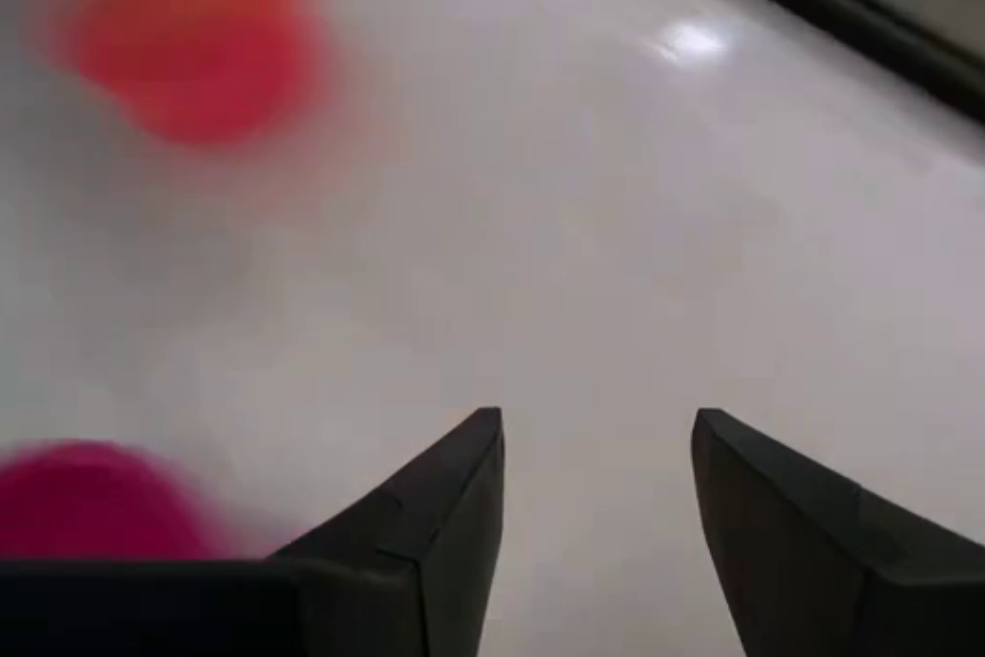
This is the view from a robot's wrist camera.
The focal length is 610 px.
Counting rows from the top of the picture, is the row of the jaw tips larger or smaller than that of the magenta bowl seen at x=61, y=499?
Smaller.
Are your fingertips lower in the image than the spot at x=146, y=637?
No.
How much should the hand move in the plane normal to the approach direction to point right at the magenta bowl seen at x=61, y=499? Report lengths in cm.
15.1 centimeters to the left; 5.4 centimeters down.
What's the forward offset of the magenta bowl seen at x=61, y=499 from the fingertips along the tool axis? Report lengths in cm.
Approximately 5.3 centimeters.
